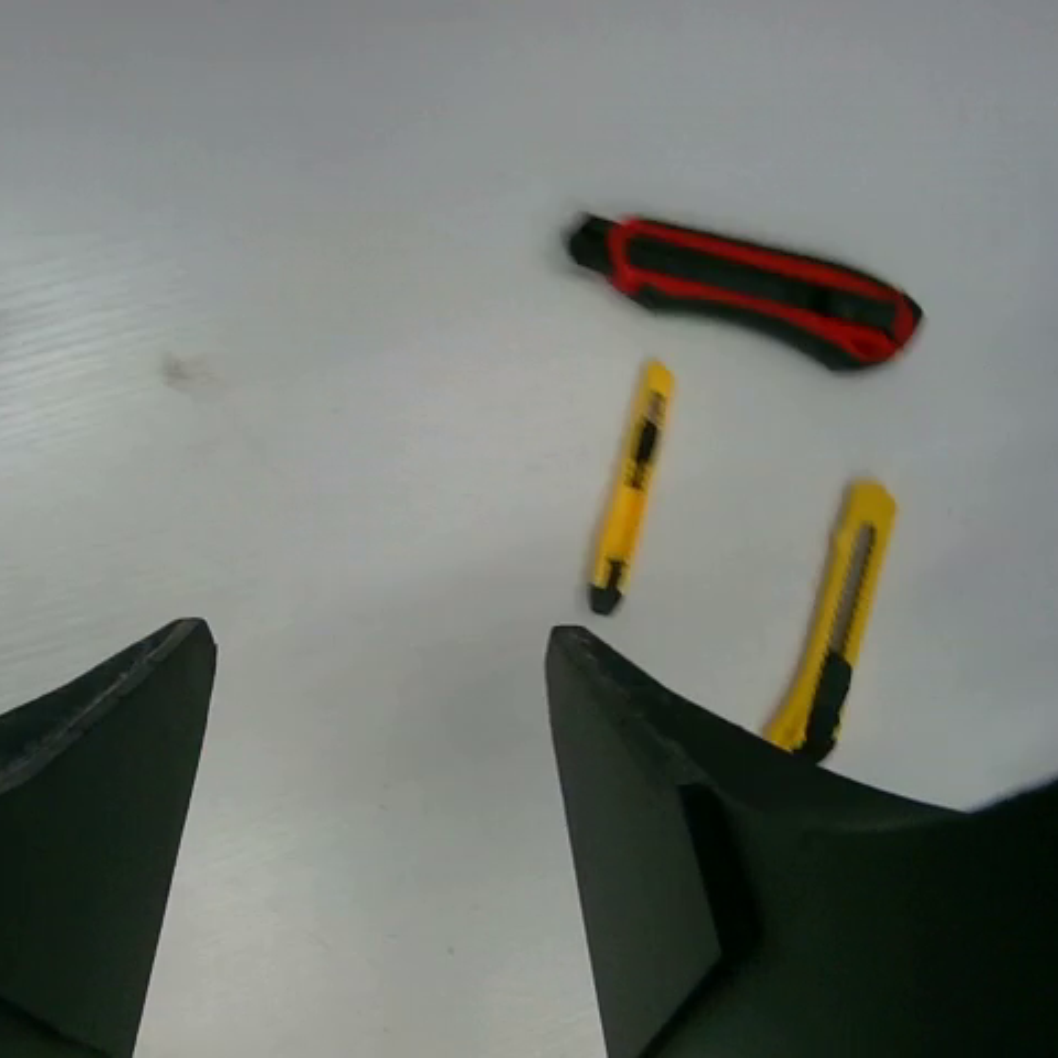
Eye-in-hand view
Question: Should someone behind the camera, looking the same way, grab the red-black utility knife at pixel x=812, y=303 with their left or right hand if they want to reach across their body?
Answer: left

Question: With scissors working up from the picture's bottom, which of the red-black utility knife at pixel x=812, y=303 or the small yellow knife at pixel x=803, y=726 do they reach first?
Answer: the small yellow knife

